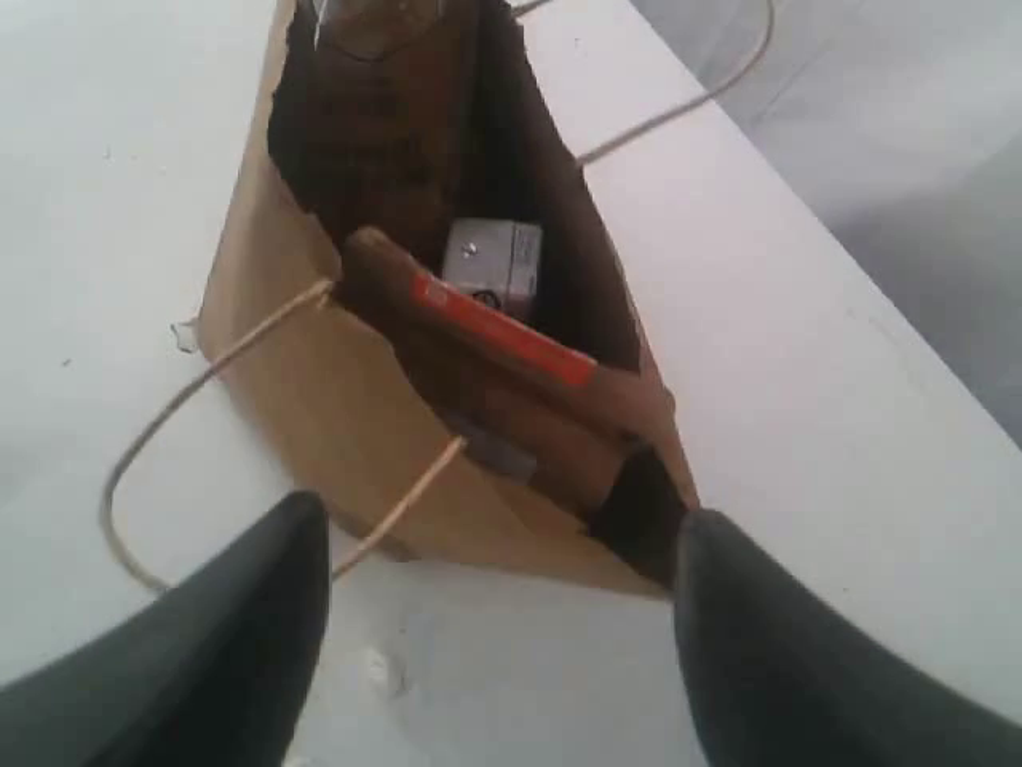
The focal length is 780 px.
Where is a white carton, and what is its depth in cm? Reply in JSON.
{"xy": [494, 264], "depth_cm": 34.8}
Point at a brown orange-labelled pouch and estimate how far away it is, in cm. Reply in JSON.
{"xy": [503, 334], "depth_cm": 25.8}
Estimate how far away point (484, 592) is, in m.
0.474
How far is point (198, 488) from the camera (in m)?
0.457
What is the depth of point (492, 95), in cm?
32.5
